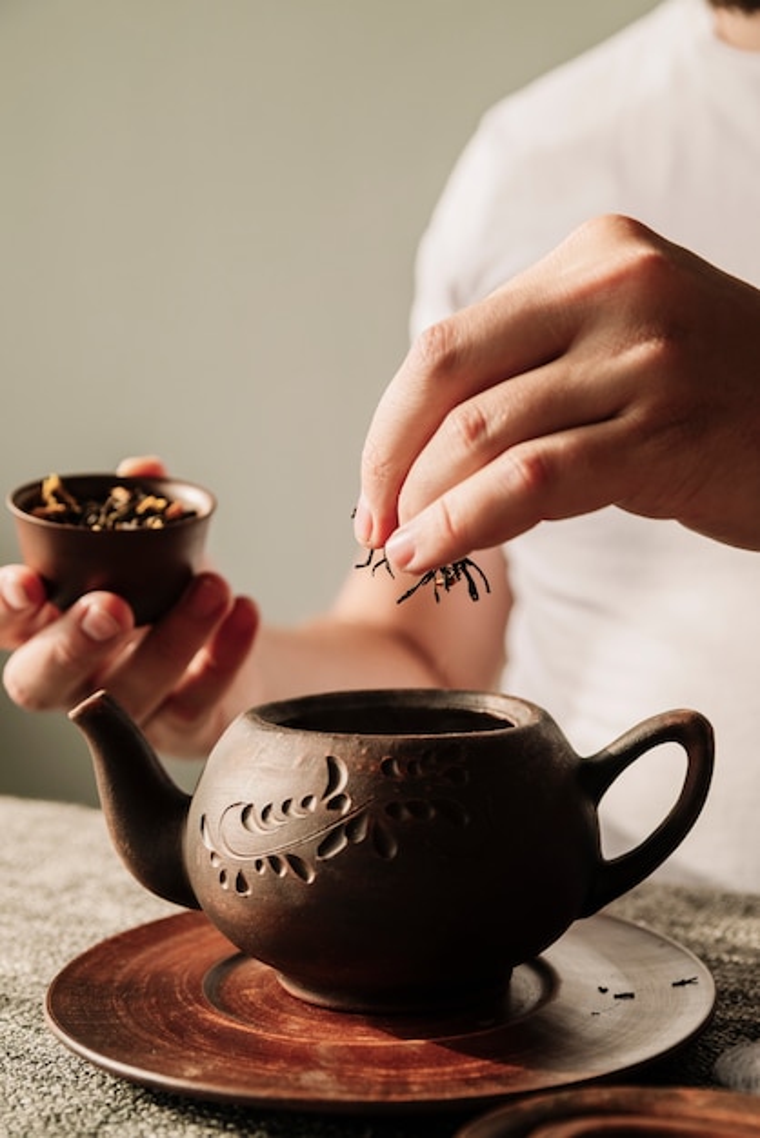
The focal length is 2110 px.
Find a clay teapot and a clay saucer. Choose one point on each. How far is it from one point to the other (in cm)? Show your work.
Clay teapot: pixel (388, 833), depth ≈ 52.0 cm
Clay saucer: pixel (370, 1060), depth ≈ 51.2 cm
Difference across the image ≈ 5.4 cm
Depth difference = 52.0 - 51.2 = 0.8 cm
Total distance = √(difference across the image² + depth difference²) = √(5.4² + 0.8²) = 5.5 cm
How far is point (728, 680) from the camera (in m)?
0.953
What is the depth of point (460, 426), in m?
0.559
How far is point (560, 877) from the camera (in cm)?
53.7
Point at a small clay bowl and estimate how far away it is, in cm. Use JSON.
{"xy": [115, 549], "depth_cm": 73.6}
